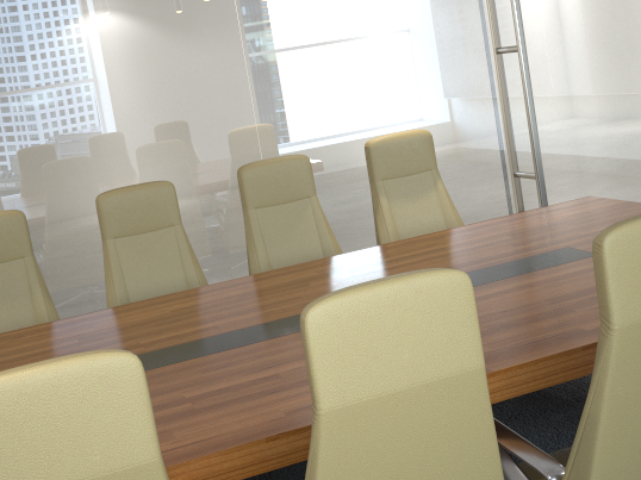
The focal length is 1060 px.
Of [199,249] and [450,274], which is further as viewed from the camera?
[199,249]

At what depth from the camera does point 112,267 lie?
5681 mm

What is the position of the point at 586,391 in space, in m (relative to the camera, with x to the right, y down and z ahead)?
(1.39, 0.79, 5.54)

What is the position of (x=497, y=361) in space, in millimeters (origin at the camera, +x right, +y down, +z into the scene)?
(567, 387, 3400)

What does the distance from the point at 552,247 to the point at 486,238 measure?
496 millimetres

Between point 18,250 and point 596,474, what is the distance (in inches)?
141

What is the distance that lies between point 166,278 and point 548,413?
2125 millimetres

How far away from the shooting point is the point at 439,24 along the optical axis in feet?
26.6

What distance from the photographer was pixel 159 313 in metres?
4.89

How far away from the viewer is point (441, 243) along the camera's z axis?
213 inches

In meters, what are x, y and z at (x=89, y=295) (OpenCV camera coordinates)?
(-1.61, 0.39, 7.48)

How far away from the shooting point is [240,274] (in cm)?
782

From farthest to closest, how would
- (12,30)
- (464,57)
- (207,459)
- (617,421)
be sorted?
1. (464,57)
2. (12,30)
3. (207,459)
4. (617,421)

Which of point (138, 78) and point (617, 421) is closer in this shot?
point (617, 421)

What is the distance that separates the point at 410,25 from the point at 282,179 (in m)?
2.61

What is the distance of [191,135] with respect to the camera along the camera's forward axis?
24.9 feet

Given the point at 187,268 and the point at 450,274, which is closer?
the point at 450,274

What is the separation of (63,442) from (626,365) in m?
1.42

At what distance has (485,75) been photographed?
327 inches

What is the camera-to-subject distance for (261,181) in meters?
5.94

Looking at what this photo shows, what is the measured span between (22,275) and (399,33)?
12.2ft

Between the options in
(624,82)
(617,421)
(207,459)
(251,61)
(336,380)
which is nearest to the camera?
(336,380)

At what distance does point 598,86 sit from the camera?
28.5 ft
